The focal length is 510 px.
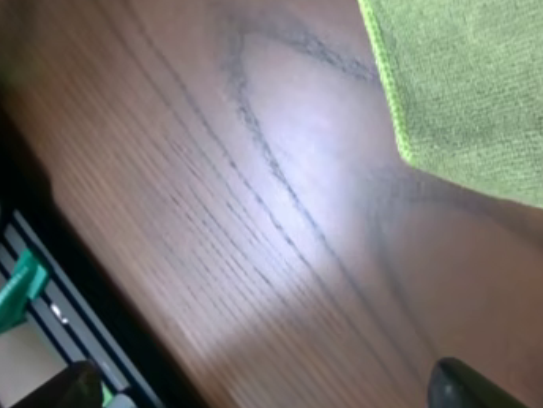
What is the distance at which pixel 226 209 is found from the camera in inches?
9.78

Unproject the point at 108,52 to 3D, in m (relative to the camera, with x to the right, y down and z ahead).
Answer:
(-0.085, -0.078, 0.264)

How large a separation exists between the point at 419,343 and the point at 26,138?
0.842 ft

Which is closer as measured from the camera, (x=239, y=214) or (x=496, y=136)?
(x=496, y=136)

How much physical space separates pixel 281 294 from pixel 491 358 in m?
0.093

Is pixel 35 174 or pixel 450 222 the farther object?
pixel 35 174

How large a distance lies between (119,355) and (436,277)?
181mm

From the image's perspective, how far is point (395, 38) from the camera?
191 millimetres

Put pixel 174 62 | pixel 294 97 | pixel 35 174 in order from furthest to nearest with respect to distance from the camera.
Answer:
1. pixel 35 174
2. pixel 174 62
3. pixel 294 97

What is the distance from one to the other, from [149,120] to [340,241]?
11.5 cm

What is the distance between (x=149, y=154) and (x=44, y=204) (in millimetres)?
99

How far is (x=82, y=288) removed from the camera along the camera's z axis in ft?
0.967

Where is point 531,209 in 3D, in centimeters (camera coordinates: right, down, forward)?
(9.1, 0.2, 18.1)

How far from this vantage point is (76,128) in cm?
28.9

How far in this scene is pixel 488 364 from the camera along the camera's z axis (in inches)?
7.91

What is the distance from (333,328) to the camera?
23.3 centimetres

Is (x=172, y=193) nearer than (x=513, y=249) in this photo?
No

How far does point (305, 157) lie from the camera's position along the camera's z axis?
0.724 feet

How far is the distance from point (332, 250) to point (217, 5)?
11.9 cm

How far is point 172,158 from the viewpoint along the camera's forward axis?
0.258 meters

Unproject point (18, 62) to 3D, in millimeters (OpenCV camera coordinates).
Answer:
(-152, -85, 303)

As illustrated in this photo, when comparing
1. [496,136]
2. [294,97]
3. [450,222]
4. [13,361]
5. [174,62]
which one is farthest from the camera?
[13,361]

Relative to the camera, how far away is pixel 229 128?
23.7 cm
